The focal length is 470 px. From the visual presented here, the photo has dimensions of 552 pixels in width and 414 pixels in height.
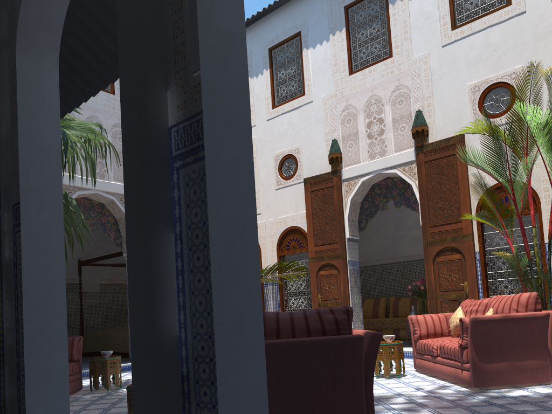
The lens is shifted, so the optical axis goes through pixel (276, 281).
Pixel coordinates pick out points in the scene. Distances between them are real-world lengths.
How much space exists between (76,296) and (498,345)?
7423mm

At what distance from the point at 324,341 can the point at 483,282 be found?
3.85 meters

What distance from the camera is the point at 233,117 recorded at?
1.06m

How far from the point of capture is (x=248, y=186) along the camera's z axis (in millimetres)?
1077

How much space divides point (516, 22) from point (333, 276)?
3.49 metres

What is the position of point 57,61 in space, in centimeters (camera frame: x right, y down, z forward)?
(-81, -82, 176)

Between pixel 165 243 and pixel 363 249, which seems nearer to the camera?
pixel 165 243

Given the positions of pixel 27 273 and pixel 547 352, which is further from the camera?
pixel 547 352

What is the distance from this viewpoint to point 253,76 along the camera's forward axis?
296 inches

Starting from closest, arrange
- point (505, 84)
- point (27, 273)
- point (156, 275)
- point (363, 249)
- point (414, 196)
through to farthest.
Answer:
point (156, 275), point (27, 273), point (505, 84), point (414, 196), point (363, 249)

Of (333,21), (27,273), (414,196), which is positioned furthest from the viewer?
(333,21)

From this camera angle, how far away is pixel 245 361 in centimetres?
102

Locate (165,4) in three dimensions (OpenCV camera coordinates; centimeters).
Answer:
(-31, -78, 133)

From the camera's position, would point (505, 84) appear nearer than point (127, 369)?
Yes

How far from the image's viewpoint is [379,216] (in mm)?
8599

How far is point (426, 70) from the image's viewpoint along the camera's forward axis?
564 centimetres

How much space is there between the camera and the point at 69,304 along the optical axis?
28.1 feet

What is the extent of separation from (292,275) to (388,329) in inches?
103

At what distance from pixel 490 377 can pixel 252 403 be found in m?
2.96

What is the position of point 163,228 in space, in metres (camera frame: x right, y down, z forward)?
(-0.30, -0.14, 1.27)

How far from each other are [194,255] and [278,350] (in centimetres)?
84

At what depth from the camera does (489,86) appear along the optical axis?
203 inches

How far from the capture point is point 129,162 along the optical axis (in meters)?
1.20
